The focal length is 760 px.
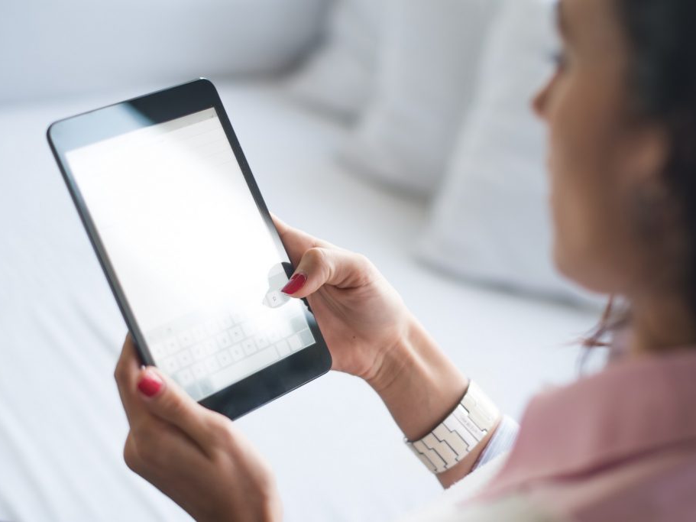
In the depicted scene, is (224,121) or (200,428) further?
(224,121)

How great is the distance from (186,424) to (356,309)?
0.73 feet

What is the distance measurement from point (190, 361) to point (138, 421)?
8 cm

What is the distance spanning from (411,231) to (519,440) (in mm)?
792

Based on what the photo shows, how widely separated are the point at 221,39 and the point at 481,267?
2.69 feet

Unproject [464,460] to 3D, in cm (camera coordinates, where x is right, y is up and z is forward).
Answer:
(10, -18, 67)

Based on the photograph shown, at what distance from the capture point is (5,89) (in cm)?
137

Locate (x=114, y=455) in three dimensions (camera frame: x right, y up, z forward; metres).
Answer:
(-0.23, -0.19, 0.76)

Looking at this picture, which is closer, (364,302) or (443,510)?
(443,510)

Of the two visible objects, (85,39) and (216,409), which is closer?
(216,409)

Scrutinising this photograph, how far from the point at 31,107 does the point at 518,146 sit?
0.88 m

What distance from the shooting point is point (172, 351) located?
57 cm

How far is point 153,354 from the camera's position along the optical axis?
563 mm

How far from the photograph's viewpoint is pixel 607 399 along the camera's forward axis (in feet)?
1.20

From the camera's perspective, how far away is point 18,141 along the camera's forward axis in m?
1.24

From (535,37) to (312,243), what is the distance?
0.56 m

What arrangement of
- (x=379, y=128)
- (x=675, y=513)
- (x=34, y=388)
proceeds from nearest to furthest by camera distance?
(x=675, y=513) < (x=34, y=388) < (x=379, y=128)

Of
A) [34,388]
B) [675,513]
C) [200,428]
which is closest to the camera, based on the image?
[675,513]

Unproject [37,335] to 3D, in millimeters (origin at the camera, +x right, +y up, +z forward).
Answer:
(-355, -86, 880)

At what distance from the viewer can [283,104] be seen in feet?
5.10

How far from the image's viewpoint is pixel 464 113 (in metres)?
1.24

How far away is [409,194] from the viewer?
129 cm

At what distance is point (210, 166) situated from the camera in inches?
24.8
